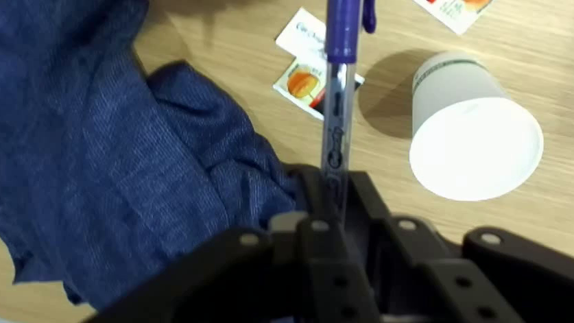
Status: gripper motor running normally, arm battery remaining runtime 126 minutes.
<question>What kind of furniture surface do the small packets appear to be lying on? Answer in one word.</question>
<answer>Table</answer>
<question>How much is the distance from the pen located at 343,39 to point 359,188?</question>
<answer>~4.5cm.</answer>
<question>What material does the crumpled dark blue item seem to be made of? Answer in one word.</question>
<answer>Fabric</answer>
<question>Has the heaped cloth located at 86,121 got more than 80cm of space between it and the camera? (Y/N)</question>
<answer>N.</answer>
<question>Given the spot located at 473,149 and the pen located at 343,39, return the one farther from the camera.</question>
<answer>The spot located at 473,149.</answer>
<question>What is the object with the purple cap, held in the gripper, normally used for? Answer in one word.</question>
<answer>Writing</answer>
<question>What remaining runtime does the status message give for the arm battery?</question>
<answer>The arm battery has 126 minutes of runtime remaining.</answer>
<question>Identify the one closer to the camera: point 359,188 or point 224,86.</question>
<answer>Point 359,188.</answer>
